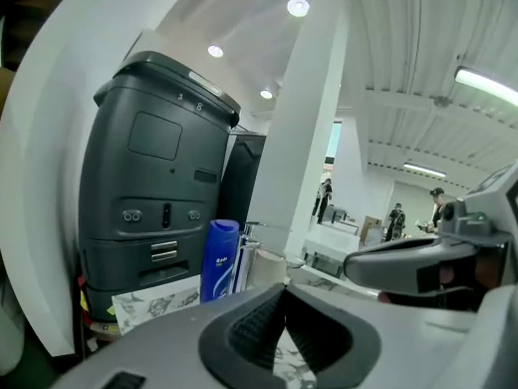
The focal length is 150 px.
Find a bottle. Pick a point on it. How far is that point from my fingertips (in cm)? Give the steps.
Where the fingertips would meet: pixel (289, 280), depth ≈ 11.0 cm
Bottle: pixel (220, 258), depth ≈ 19.1 cm
Forward = object depth − fingertip depth = 19.1 − 11.0 = 8.1 cm
Right of the fingertips ≈ -8.8 cm
Down from the fingertips ≈ 1.1 cm
Distance = √(forward² + right² + down²) = √(8.1² + (-8.8)² + 1.1²) = 12.0 cm
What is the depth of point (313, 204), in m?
0.735
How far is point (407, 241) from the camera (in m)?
0.127
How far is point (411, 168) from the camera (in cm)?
325.3
